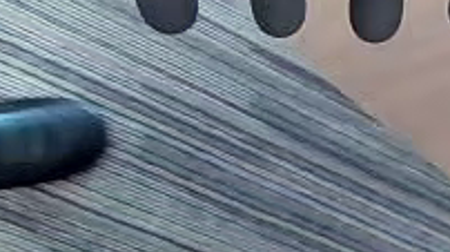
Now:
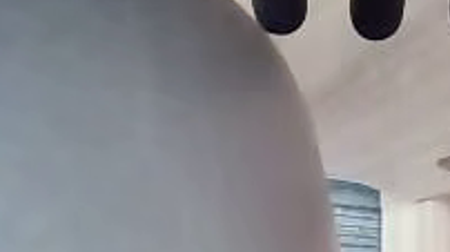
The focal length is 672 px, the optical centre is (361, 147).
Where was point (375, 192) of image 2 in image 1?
out of view
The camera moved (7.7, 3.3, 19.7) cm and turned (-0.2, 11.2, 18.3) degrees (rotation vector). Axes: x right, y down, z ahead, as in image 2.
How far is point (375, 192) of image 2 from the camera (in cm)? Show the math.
Match in image 1: out of view, so can't triangulate
Depth by eye ≈ 53.8 cm
